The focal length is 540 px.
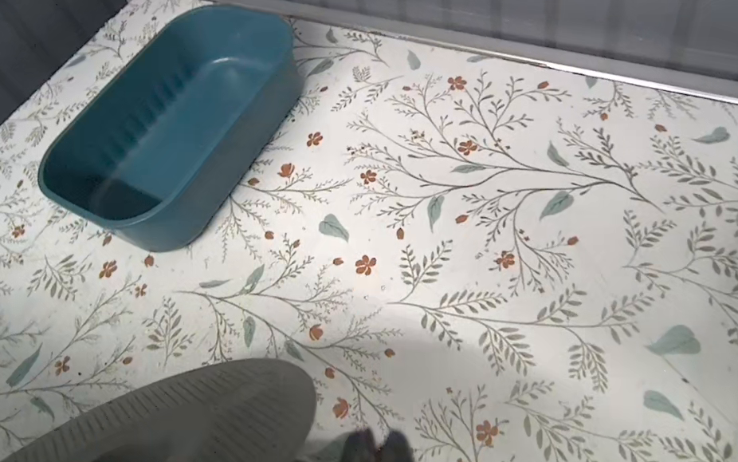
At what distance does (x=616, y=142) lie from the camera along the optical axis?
429mm

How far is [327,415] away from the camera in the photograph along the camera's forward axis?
380mm

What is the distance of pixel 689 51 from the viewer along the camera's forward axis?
45.6 centimetres

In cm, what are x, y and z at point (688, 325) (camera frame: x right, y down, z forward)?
(20.6, 5.5, 35.2)

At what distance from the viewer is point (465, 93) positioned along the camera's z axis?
0.492m

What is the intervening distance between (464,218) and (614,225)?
0.364ft

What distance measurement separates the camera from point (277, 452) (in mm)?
243

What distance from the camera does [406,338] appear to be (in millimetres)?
393

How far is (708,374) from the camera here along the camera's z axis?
1.104 feet

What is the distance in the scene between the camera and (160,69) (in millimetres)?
552

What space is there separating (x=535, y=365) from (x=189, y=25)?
0.458 m

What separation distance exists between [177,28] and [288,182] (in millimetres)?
213

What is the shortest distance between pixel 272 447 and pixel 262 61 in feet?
1.363

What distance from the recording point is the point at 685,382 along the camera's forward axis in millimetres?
338

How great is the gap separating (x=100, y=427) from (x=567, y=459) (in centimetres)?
26.3

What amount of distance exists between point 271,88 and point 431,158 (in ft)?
0.515

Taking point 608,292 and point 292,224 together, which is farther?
point 292,224

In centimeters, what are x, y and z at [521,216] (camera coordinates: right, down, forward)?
(11.9, -1.3, 41.8)

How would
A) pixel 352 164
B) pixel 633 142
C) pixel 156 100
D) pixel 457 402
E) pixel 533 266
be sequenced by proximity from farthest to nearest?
1. pixel 156 100
2. pixel 352 164
3. pixel 633 142
4. pixel 533 266
5. pixel 457 402

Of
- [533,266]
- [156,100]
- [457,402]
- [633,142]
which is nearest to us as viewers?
[457,402]

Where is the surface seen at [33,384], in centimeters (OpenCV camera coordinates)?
(-26.5, 10.9, 44.7)

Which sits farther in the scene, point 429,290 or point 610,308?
point 429,290

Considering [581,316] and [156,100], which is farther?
[156,100]
